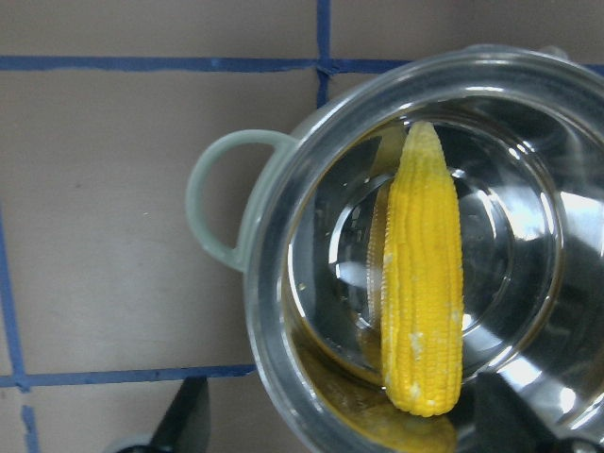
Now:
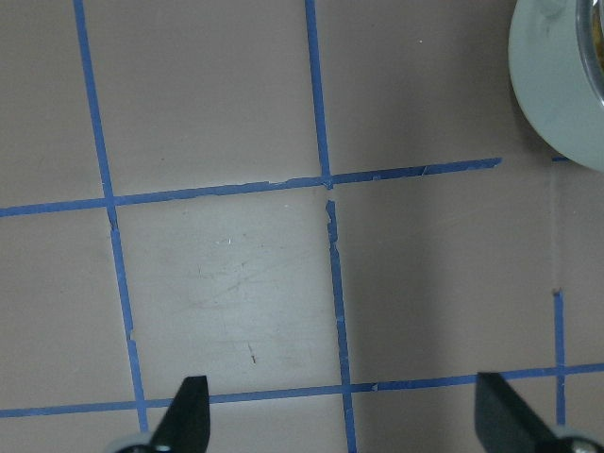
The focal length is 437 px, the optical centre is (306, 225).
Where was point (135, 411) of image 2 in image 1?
out of view
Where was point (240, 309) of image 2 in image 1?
out of view
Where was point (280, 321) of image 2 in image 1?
out of view
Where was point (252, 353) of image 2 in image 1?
out of view
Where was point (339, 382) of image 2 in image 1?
out of view
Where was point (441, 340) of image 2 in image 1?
out of view
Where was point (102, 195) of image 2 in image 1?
out of view
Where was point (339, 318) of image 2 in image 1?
out of view
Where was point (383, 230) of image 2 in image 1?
hidden
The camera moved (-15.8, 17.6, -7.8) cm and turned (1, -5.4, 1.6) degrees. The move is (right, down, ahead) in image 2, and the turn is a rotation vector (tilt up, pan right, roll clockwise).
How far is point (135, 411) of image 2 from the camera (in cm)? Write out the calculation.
Match in image 1: out of view, so can't triangulate
Depth by eye ≈ 51.7 cm
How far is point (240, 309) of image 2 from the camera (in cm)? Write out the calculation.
Match in image 1: out of view, so can't triangulate
Depth by eye ≈ 49.6 cm
